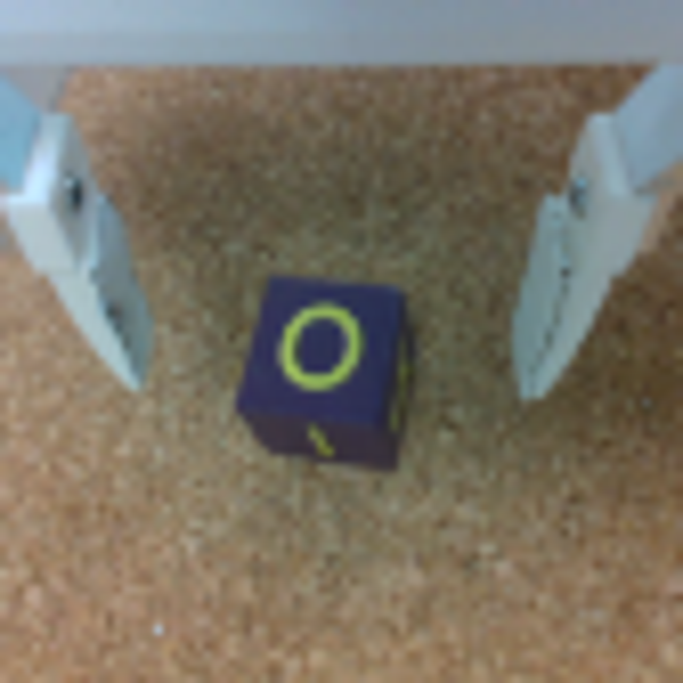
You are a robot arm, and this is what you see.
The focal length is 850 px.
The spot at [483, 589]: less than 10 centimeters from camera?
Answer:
No.
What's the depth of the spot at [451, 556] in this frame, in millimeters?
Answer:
It's about 204 millimeters away.
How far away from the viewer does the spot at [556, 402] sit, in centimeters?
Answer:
About 21.6 centimeters from the camera.
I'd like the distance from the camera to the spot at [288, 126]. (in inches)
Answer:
Depth: 10.6 inches.
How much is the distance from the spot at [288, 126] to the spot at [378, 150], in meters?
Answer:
0.031 meters
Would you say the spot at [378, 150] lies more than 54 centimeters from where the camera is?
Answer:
No.
